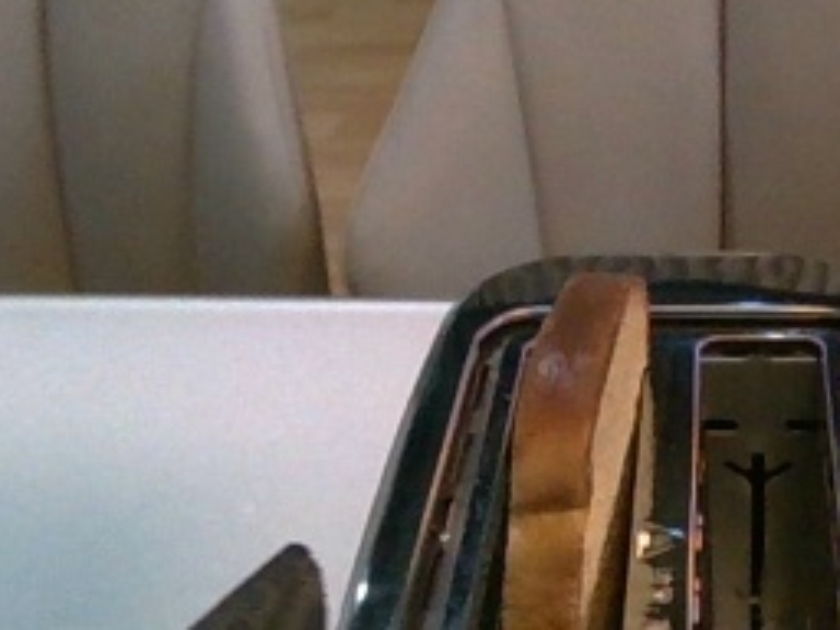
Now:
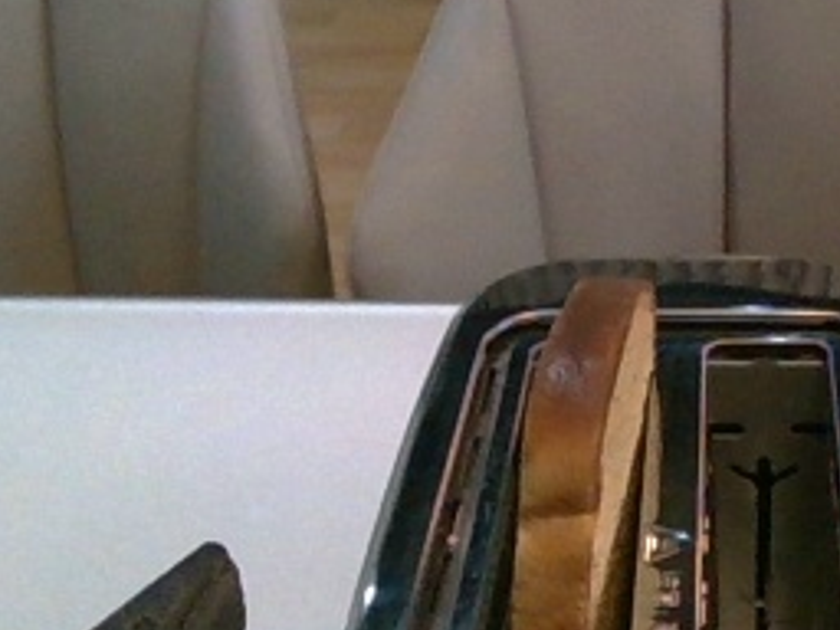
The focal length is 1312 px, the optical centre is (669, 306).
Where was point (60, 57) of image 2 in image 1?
[56, 54]
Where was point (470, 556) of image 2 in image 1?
[462, 552]
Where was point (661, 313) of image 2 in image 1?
[655, 309]
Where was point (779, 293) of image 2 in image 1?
[774, 290]
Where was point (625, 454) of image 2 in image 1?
[617, 450]
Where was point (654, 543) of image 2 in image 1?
[647, 539]
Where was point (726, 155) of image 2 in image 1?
[723, 152]
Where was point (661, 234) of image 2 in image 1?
[657, 231]
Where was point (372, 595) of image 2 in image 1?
[364, 592]
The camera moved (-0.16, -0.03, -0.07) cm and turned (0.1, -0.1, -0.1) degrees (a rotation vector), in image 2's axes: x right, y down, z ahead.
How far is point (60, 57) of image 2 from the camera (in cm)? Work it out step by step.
Match in image 1: (56, 54)
Lens distortion: small
With the camera's turn undone = (56, 54) rotated by (-0.1, 0.1, 0.1) degrees = (59, 56)
Parallax in x = 59 - 60 = -1 px, too small to triangulate
Depth ≈ 95.5 cm
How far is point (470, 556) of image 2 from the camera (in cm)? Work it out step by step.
Match in image 1: (462, 552)
Lens distortion: small
With the camera's turn undone = (462, 552) rotated by (-0.1, 0.1, 0.1) degrees = (464, 554)
Parallax in x = 464 - 470 = -6 px, too small to triangulate
Depth ≈ 33.4 cm
